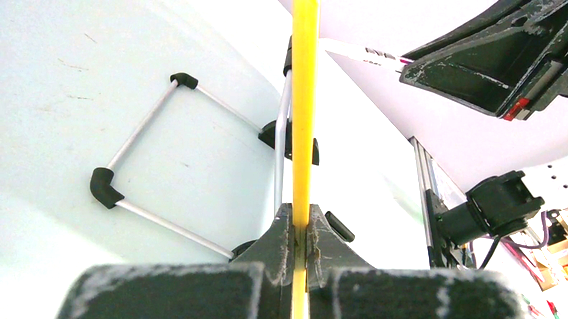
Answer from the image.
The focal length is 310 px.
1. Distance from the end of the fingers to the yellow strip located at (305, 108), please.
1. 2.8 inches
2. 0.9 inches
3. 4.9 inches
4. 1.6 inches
1.
